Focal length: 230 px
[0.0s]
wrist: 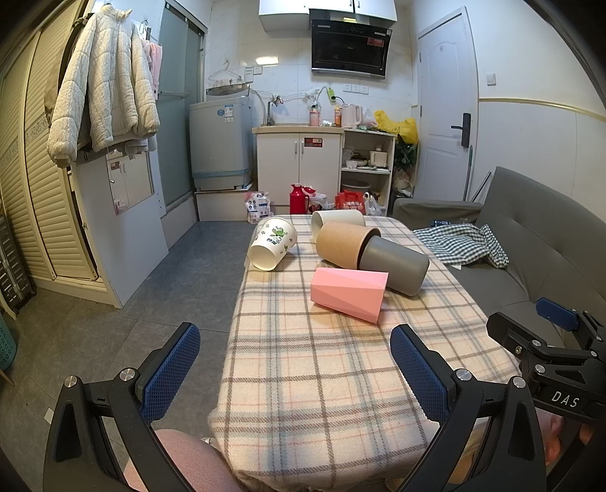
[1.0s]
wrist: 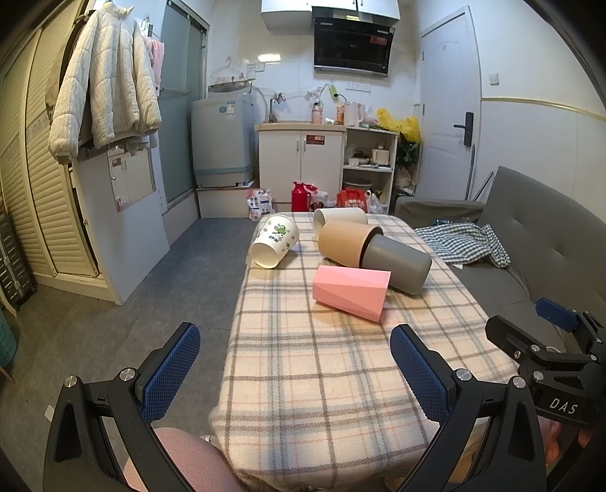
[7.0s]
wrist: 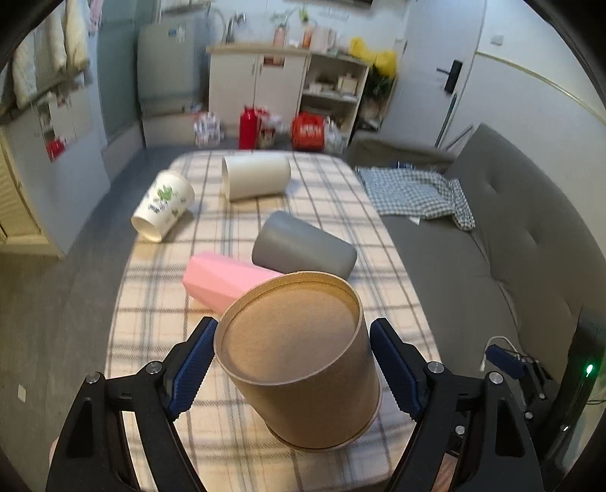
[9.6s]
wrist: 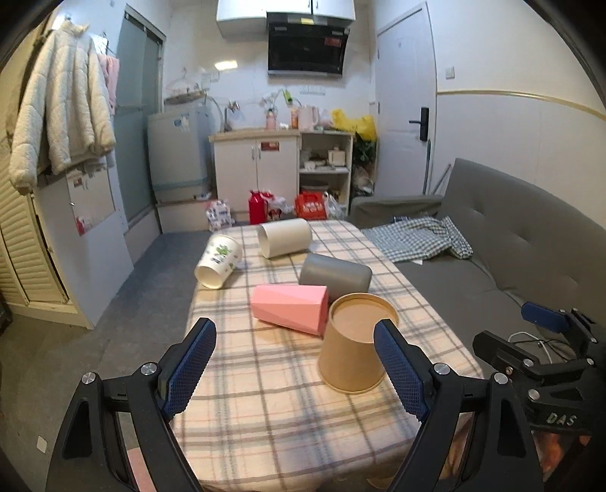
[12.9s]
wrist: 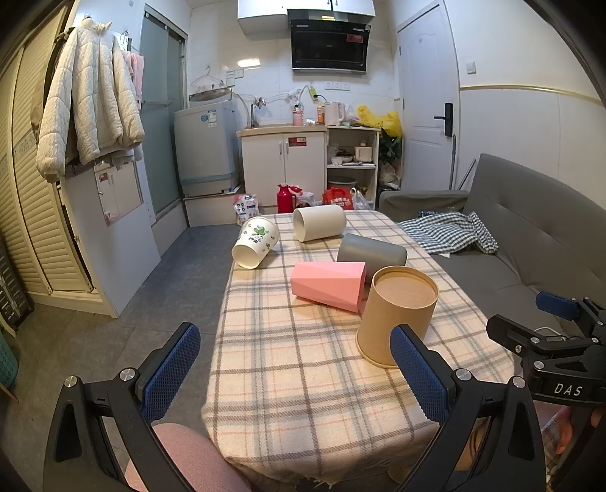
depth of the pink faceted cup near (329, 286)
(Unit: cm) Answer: 29.7
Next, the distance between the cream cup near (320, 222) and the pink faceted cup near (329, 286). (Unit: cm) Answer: 20.5
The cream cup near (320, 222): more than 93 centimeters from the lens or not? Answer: No
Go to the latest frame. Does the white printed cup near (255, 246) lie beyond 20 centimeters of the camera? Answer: Yes
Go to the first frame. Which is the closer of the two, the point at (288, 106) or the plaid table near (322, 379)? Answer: plaid table near (322, 379)
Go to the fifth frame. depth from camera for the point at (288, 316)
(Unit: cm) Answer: 31.2
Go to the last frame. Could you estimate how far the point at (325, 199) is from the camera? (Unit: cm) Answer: 192.2
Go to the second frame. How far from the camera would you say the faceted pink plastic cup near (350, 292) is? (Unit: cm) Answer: 28.2
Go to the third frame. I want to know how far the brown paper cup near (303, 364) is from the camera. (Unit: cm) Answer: 9.4
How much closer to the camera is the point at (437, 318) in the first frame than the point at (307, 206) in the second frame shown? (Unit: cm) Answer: 145.3
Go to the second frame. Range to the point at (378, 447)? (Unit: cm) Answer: 15.1
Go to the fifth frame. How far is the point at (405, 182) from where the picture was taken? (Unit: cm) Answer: 200.9
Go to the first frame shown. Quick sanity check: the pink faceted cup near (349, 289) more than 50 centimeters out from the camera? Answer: No
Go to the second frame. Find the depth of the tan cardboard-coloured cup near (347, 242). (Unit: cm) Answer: 36.4
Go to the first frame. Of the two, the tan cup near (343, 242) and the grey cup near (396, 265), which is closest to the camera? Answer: grey cup
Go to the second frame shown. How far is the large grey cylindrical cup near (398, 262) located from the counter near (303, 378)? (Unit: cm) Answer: 20.5
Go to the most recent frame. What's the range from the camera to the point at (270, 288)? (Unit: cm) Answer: 36.4
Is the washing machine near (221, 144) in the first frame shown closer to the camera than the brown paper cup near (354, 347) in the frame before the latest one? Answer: No
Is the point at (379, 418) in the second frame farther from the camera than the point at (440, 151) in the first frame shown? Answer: No
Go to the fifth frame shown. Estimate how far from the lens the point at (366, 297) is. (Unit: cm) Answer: 34.0
